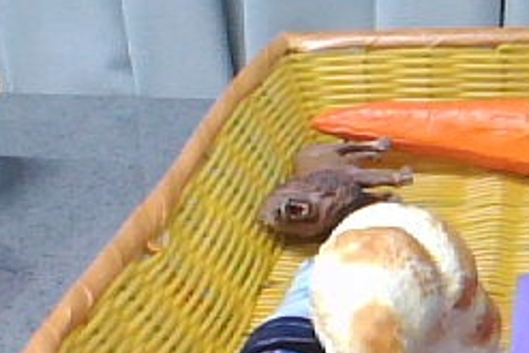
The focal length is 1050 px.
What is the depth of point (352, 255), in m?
0.35
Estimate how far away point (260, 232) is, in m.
0.54
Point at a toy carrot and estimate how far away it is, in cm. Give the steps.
Pixel: (512, 135)
Endpoints: (491, 168), (494, 100)
Size in pixels = √((494 − 491)² + (168 − 100)²) = 68 px
Real size ≈ 3.7 cm
Distance from the camera = focal length × real size / size in pixels = 1050 × 3.7 / 68 = 57.1 cm
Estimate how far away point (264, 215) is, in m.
0.53
